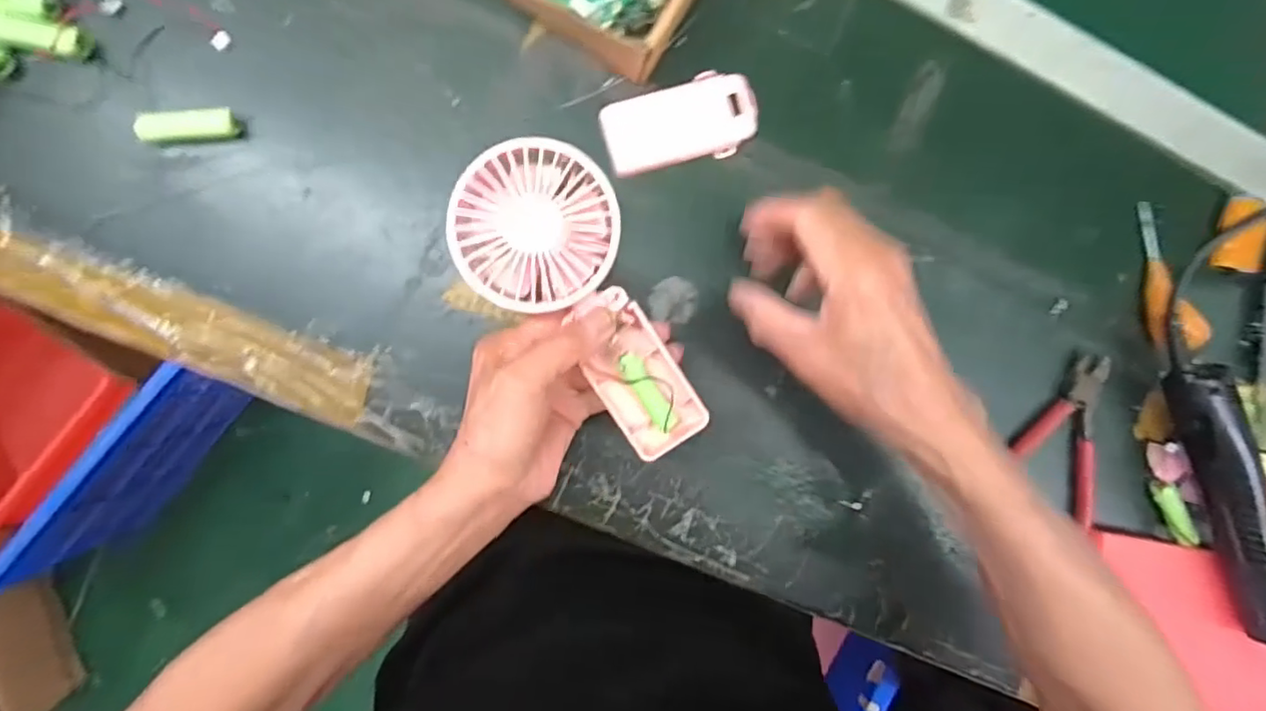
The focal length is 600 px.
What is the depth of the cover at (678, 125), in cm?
38.6
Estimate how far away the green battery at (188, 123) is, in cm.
35.2
